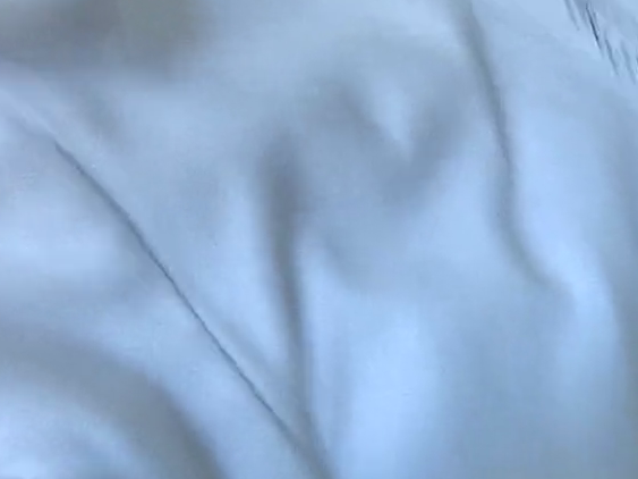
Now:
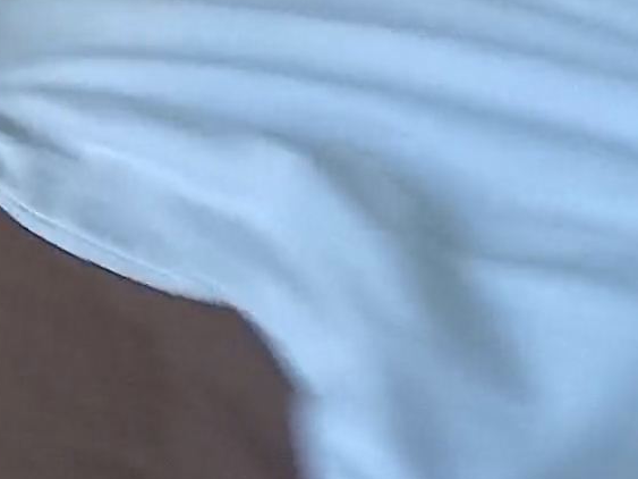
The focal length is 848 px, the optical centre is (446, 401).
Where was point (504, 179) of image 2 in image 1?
out of view
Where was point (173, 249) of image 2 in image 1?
out of view
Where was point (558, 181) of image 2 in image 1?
out of view
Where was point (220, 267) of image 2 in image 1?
out of view
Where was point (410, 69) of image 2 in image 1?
out of view
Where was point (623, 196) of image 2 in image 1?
out of view
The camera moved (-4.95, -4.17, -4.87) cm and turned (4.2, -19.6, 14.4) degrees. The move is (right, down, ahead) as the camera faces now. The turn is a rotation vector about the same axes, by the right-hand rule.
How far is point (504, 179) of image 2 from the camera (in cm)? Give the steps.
In image 1: out of view, so can't triangulate
Depth by eye ≈ 31.9 cm
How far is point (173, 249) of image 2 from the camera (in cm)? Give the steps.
In image 1: out of view, so can't triangulate
Depth by eye ≈ 30.6 cm
